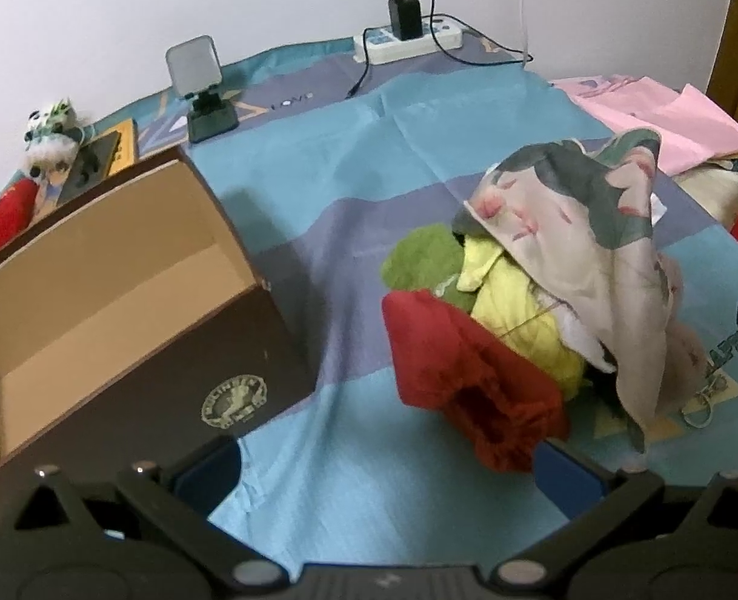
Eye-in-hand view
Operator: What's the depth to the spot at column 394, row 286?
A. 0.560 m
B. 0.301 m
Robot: B
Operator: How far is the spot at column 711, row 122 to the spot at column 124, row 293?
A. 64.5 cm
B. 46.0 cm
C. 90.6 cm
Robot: C
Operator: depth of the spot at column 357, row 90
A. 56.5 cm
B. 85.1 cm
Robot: A
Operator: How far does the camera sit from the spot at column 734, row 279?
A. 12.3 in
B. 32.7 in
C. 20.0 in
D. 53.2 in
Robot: A
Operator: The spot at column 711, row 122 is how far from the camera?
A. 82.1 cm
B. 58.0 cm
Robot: B
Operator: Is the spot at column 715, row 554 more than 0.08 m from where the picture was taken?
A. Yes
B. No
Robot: B
